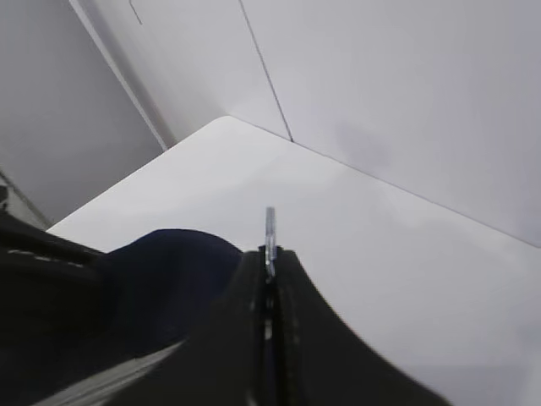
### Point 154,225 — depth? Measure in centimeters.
It's 59.1 cm away.

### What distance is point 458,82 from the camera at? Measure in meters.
Approximately 0.320 m.

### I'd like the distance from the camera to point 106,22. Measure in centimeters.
Roughly 96.0 cm.

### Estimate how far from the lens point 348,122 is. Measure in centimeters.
Depth: 46.8 cm.

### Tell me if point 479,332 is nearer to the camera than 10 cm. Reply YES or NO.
NO

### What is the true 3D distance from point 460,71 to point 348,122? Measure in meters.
Around 0.165 m, point to point.

